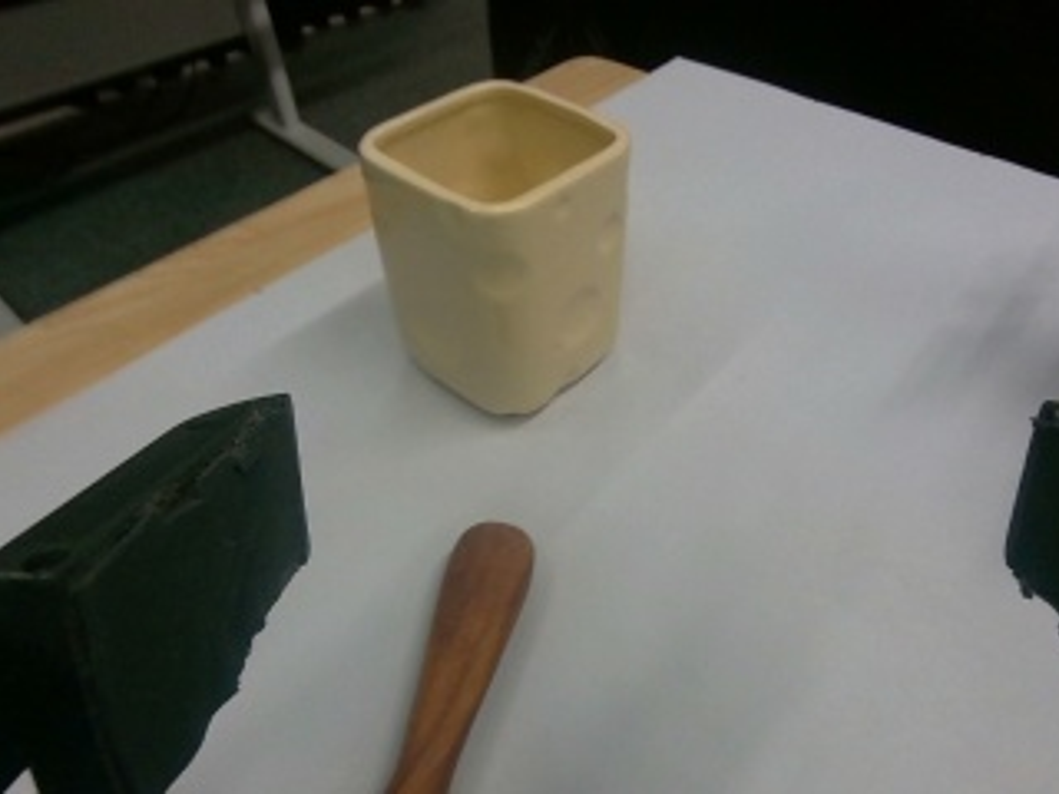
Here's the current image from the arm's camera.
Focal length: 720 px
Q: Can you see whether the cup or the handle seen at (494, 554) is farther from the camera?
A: the cup
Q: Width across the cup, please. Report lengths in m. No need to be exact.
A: roughly 0.10 m
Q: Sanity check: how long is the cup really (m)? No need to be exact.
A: roughly 0.14 m
